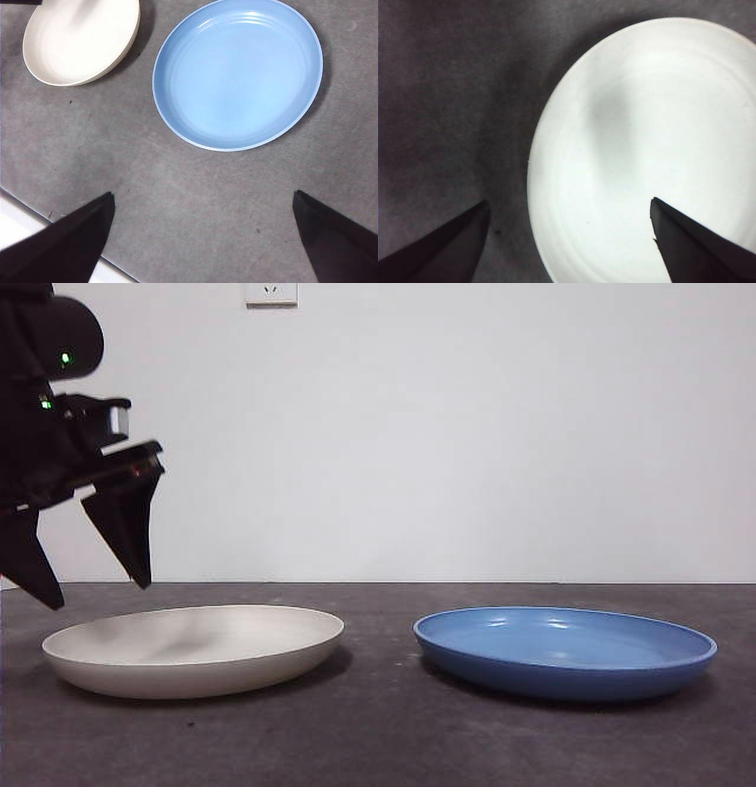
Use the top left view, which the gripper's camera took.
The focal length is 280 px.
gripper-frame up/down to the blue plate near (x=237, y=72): 0.017m up
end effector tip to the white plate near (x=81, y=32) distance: 0.412m
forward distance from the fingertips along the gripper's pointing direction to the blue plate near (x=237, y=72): 0.250m
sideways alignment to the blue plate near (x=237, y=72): 0.042m to the right
